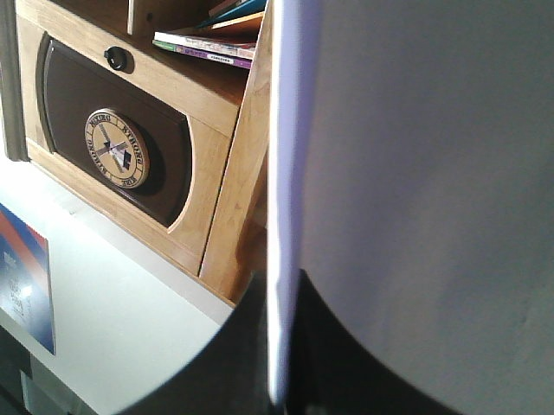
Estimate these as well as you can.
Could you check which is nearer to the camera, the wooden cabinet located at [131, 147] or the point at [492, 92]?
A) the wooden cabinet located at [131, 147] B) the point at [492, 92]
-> B
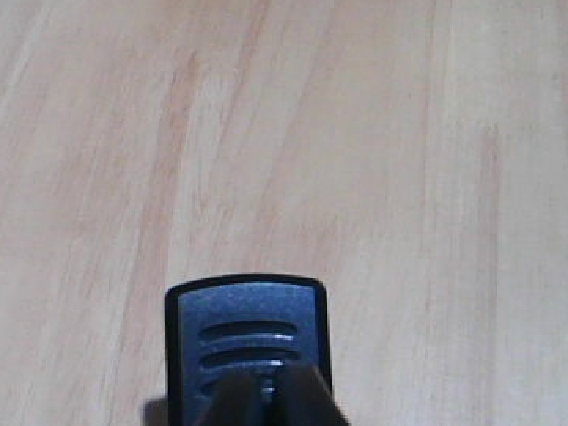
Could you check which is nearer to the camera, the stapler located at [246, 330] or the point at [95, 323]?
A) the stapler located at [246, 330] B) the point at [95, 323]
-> A
